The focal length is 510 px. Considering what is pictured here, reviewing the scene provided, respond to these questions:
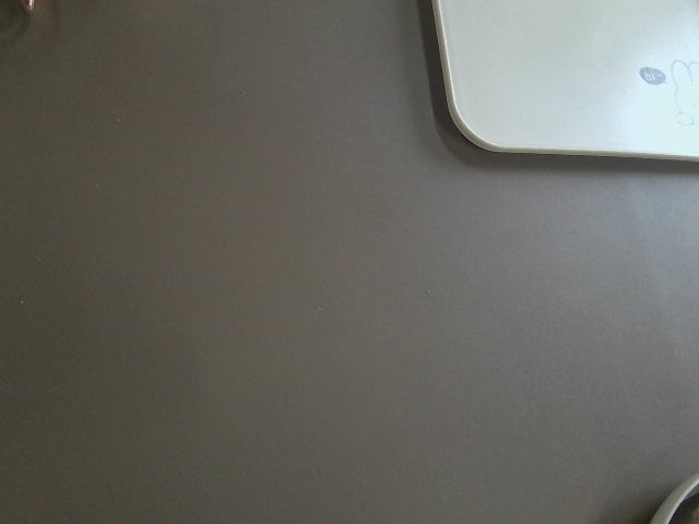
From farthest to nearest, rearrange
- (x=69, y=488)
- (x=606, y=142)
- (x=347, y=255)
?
(x=606, y=142) > (x=347, y=255) > (x=69, y=488)

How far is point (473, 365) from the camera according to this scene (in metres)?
0.312

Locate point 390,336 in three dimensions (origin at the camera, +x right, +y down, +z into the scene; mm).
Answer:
(24, 42, 300)

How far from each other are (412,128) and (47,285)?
0.766ft

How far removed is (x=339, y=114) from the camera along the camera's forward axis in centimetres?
32.5

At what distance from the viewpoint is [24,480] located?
0.232 meters

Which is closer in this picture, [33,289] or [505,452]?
[33,289]

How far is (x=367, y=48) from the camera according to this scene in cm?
34.2

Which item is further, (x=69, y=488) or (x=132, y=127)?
(x=132, y=127)

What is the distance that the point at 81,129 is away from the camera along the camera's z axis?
276mm

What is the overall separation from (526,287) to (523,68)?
0.540ft

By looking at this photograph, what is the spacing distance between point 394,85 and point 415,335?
16.8 cm

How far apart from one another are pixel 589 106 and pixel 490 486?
0.281 metres

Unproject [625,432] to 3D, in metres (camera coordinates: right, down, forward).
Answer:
(0.181, 0.110, 0.332)

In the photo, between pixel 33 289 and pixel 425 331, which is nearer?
pixel 33 289

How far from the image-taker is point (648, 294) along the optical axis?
36.5 cm

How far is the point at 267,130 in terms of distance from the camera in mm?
307

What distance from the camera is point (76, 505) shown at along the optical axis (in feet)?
0.773

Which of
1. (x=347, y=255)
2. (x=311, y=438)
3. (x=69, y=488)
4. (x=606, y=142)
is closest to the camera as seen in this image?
(x=69, y=488)

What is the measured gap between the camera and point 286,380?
10.89 inches

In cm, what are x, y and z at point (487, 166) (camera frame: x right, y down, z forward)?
(9.4, -6.8, 34.9)

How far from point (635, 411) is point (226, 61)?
1.140ft

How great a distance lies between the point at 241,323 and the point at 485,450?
161 millimetres
